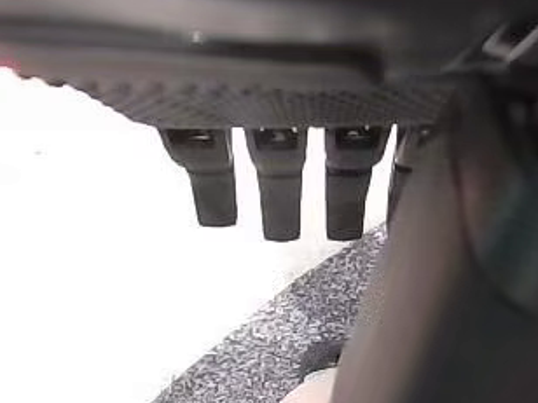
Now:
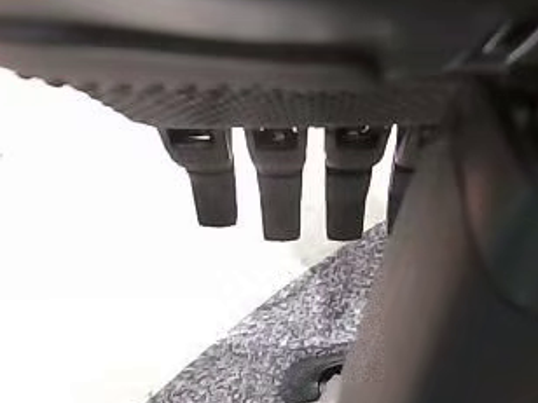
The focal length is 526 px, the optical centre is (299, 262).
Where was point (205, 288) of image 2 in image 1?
[227, 276]
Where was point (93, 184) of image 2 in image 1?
[123, 179]
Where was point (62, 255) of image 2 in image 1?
[92, 245]
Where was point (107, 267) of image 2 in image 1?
[134, 256]
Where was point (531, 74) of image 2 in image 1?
on the gripper
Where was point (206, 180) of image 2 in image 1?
on the gripper
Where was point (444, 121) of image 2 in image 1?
on the gripper
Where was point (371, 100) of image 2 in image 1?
on the gripper
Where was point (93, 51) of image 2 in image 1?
on the gripper
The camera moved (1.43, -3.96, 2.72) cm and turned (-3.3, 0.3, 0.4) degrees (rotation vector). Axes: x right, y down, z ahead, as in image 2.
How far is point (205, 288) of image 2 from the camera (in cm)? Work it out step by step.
Match in image 1: (227, 276)
Lens distortion: small
With the camera's turn undone = (227, 276) rotated by (3.3, -0.3, -0.4) degrees = (224, 246)
Shift in y = 246 − 288 = -42 px
Pixels from centre = 246 − 262 = -16 px
Depth = (focal length × move down − pixels from centre × move ahead) / shift = (526 × (-3.96) − (-16) × 2.72) / (-42) = (-2082.96 − (-43.52)) / (-42) = -2039.44 / (-42) = 48.6 cm
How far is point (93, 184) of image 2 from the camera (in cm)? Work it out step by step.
Match in image 1: (123, 179)
Lens distortion: small
With the camera's turn undone = (123, 179) rotated by (3.3, -0.3, -0.4) degrees = (117, 149)
Shift in y = 149 − 184 = -35 px
Pixels from centre = 149 − 262 = -113 px
Depth = (focal length × move down − pixels from centre × move ahead) / shift = (526 × (-3.96) − (-113) × 2.72) / (-35) = (-2082.96 − (-307.36)) / (-35) = -1775.6 / (-35) = 50.7 cm
